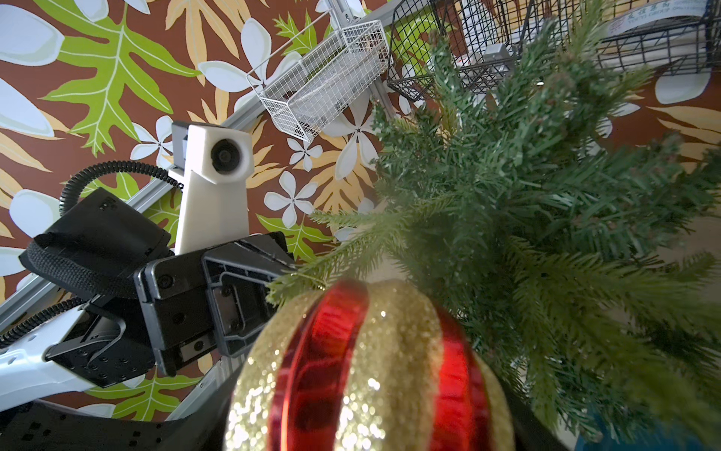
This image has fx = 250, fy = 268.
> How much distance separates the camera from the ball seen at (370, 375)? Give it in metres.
approx. 0.055 metres
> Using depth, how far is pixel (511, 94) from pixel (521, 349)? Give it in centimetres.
approx. 14.4 centimetres
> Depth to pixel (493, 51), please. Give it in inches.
approx. 10.4 inches
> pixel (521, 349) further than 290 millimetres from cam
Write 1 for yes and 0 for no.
0
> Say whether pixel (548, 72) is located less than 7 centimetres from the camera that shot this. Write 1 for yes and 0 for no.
0
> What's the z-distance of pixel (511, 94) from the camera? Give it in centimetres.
approx. 15.8 centimetres
